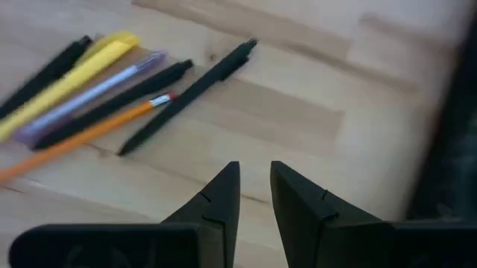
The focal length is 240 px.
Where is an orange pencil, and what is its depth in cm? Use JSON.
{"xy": [105, 126], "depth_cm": 19.6}
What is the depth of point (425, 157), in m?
0.224
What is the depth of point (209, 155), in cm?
20.7
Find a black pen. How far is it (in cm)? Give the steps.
Location: (235, 59)
Opposite edges: (118, 155), (256, 42)
Size in the image = sqrt((256 - 118)^2 + (155 - 42)^2) = 178 px
Actual size ≈ 14.7 cm
Distance from the camera = focal length * actual size / size in the image = 240 * 14.7 / 178 = 19.8 cm
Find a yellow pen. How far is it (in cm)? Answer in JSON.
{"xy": [112, 48], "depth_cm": 18.7}
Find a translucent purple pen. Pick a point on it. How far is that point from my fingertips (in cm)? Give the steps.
Where the fingertips would meet: pixel (260, 175), depth ≈ 10.9 cm
Translucent purple pen: pixel (54, 119), depth ≈ 19.1 cm
Forward = object depth - fingertip depth = 19.1 - 10.9 = 8.2 cm
Right of the fingertips ≈ -15.7 cm
Down from the fingertips ≈ -3.0 cm
Total distance = sqrt(forward^2 + right^2 + down^2) = sqrt(8.2^2 + (-15.7)^2 + (-3.0)^2) = 18.0 cm
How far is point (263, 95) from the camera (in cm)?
20.6
